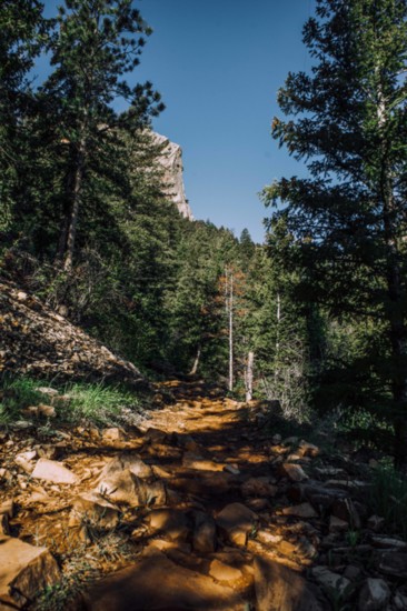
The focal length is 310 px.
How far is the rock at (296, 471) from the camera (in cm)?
335.4
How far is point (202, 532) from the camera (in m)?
2.035
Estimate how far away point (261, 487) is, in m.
3.012
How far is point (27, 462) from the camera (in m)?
2.695
